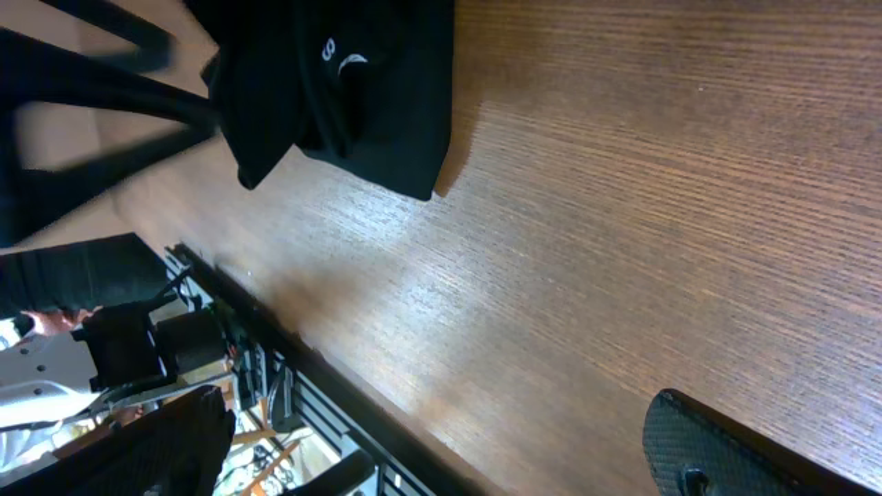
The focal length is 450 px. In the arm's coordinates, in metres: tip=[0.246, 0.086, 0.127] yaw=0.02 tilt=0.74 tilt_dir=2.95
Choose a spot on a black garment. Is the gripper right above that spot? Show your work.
Black garment: pixel (328, 73)
Where the gripper would land: (650, 260)
Error right in the picture ≈ -0.153 m
Error up in the picture ≈ 0.080 m
Picture right, in the arm's axes = (cos(yaw), sin(yaw)) = (cos(0.02), sin(0.02)) = (1.000, 0.020)
Picture up, in the arm's axes = (-sin(yaw), cos(yaw)) = (-0.020, 1.000)
Move = error right * picture right + error up * picture up = -0.153 * (1.000, 0.020) + 0.080 * (-0.020, 1.000) = (-0.155, 0.077) m
New position = tip + move = (0.246, 0.086) + (-0.155, 0.077) = (0.091, 0.163) m
Length of the move = sqrt((-0.155)^2 + 0.077^2) = 0.173 m
Lined up (within 0.02 m)? 0.173 >= 0.02, so no
